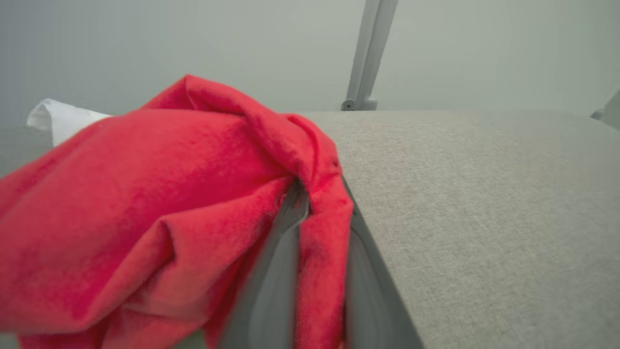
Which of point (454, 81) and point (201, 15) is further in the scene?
point (454, 81)

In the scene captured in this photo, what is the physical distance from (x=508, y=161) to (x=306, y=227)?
283 mm

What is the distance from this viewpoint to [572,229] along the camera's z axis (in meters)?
0.190

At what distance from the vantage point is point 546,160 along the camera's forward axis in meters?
0.269

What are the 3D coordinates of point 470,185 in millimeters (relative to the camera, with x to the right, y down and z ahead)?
(145, 19, 216)

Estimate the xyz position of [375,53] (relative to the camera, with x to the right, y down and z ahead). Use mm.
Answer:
(150, -267, 562)

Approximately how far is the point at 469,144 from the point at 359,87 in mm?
385

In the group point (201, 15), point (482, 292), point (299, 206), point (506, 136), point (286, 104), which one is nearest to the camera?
point (299, 206)

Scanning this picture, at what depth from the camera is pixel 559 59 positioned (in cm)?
65.4

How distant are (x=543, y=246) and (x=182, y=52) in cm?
60.5

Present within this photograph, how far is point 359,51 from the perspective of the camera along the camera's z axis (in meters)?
0.550

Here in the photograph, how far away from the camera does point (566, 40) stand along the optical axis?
2.024ft

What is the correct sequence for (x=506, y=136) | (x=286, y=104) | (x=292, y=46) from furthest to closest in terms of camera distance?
(x=286, y=104) → (x=292, y=46) → (x=506, y=136)

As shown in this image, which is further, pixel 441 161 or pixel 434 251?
pixel 441 161

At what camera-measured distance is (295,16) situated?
471mm

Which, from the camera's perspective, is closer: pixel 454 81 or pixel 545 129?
pixel 545 129

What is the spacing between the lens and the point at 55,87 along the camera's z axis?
18.15 inches

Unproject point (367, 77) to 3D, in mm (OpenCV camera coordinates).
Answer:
(142, -223, 602)

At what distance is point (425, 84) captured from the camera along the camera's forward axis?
64.4 centimetres

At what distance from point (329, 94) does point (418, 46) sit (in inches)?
9.46

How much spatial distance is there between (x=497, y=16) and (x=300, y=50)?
1.566 ft

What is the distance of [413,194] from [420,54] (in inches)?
20.50

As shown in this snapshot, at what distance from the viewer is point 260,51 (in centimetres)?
50.3
